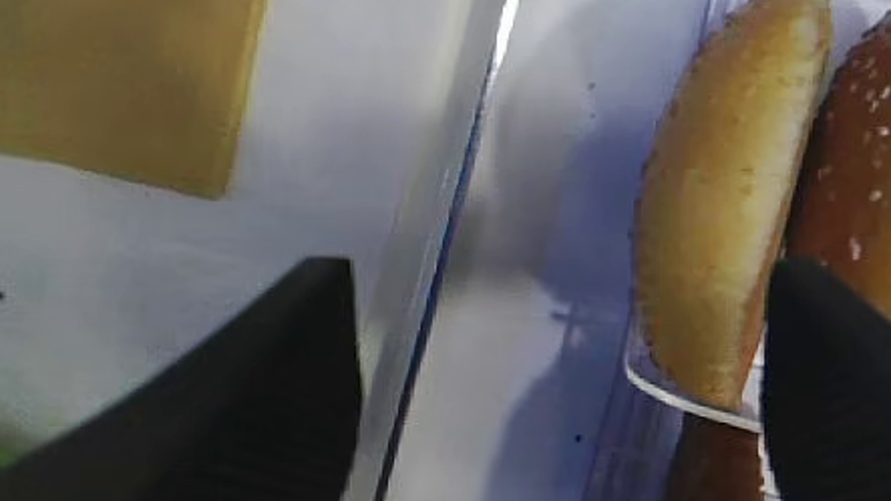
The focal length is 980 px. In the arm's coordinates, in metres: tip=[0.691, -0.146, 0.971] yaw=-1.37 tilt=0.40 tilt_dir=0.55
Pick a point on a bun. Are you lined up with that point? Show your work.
Bun: pixel (731, 137)
Spot straight below the gripper: (617, 230)
Error right in the picture ≈ 0.022 m
Error up in the picture ≈ 0.019 m
Picture right, in the arm's axes = (cos(yaw), sin(yaw)) = (cos(-1.37), sin(-1.37)) = (0.199, -0.980)
Picture up, in the arm's axes = (-sin(yaw), cos(yaw)) = (0.980, 0.199)
Move = error right × picture right + error up × picture up = 0.022 × (0.199, -0.980) + 0.019 × (0.980, 0.199) = (0.023, -0.018) m
Goal = tip + move = (0.691, -0.146) + (0.023, -0.018) = (0.714, -0.164) m
Distance to move = √(0.023² + (-0.018)²) = 0.029 m
Lined up (within 0.02 m)? 0.029 ≥ 0.02, so no
